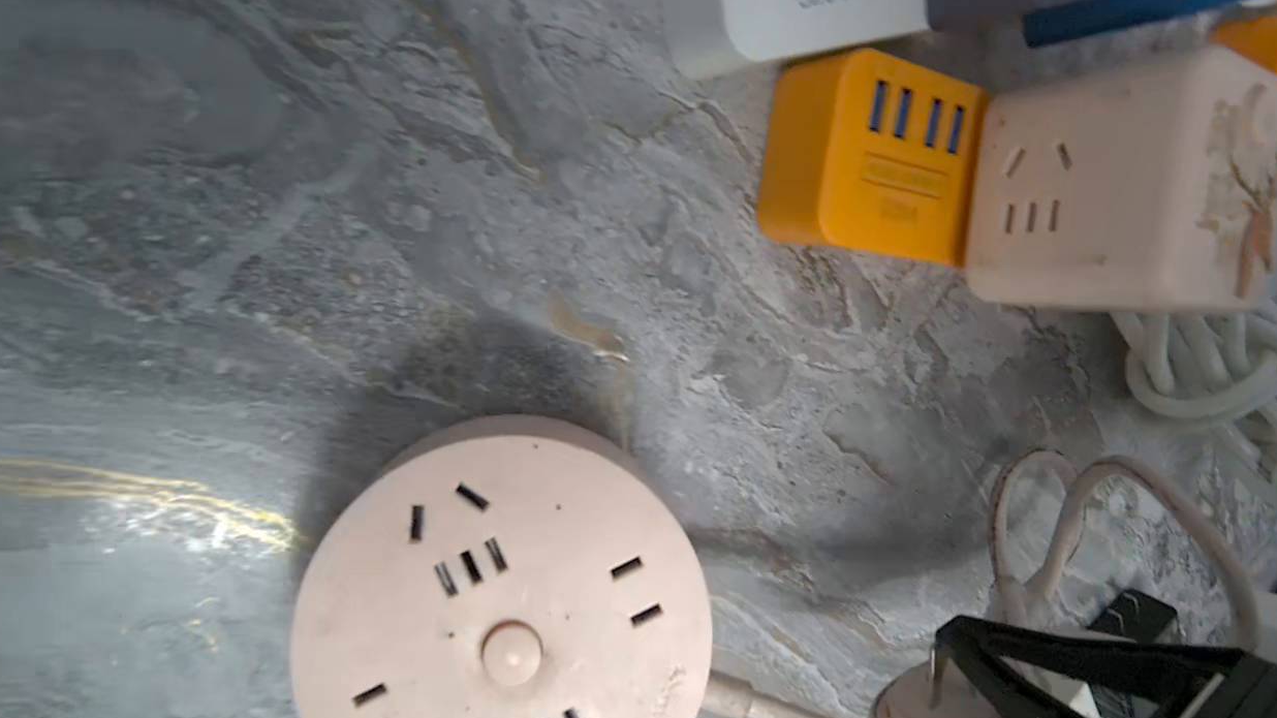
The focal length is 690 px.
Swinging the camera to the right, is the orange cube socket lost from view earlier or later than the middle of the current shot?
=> later
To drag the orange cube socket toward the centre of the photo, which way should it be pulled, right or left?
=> left
